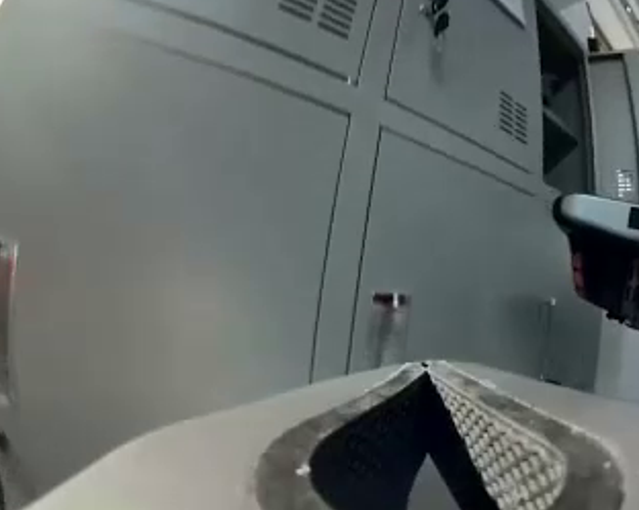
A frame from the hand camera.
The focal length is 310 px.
In this image, is the spot at pixel (461,68) over 0.7 m away from the camera?
No.
Next, the distance between the spot at pixel (275,33) and the spot at pixel (457,306).
~0.30 m.
Give the depth of the spot at pixel (535,365) relative to the camera.
~0.36 m.
ok so the spot at pixel (457,306) and the spot at pixel (341,273), which one is further away from the camera in this shot
The spot at pixel (457,306).
